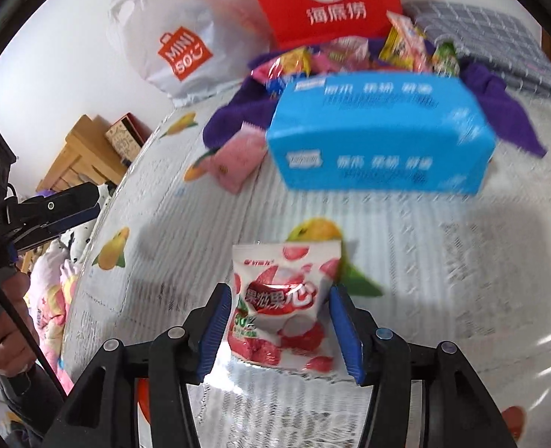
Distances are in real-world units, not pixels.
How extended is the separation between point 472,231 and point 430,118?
7.9cm

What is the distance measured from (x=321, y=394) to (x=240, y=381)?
1.96 inches

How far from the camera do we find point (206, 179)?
0.230 meters

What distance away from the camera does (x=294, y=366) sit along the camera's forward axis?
10.4cm

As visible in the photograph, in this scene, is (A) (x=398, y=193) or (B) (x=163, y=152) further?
(B) (x=163, y=152)

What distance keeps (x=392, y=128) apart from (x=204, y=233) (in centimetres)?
16.3

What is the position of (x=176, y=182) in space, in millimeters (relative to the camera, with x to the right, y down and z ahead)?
(-121, -51, 257)

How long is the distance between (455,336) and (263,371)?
4.44 inches

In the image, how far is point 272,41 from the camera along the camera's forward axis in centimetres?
33.1

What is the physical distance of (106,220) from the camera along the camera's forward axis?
0.288 m

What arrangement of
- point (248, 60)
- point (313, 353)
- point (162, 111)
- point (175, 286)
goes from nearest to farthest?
point (313, 353), point (175, 286), point (248, 60), point (162, 111)

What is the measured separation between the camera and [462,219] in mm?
118

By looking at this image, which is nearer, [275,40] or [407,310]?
[407,310]

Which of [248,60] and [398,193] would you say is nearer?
[398,193]

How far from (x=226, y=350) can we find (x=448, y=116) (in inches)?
7.88

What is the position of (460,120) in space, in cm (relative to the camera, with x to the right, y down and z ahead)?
(10.9, -6.3, 9.2)

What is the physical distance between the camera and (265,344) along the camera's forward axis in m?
0.110

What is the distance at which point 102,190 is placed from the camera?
84.5 centimetres

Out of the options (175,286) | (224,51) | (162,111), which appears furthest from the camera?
(162,111)

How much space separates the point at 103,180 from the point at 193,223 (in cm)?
97.6

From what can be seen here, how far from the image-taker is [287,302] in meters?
0.114

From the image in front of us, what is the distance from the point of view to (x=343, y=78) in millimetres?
146

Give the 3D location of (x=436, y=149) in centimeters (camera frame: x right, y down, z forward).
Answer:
(9.6, -4.5, 10.7)
